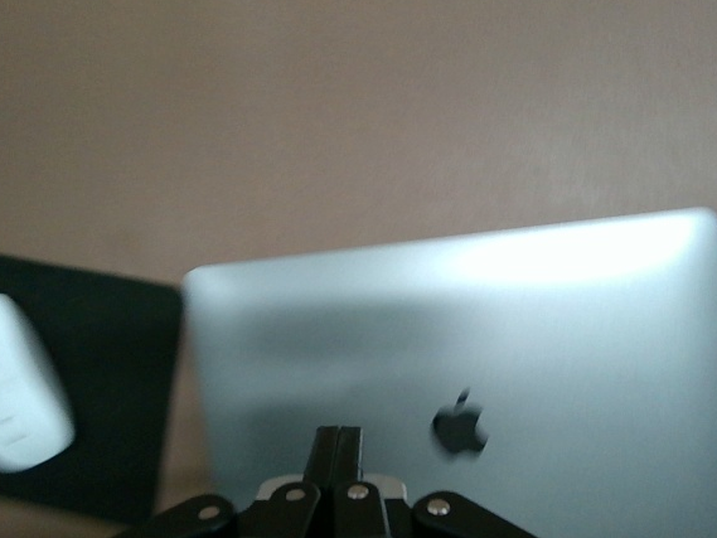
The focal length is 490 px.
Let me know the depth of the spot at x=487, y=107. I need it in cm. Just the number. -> 28
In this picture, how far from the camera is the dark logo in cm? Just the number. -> 28
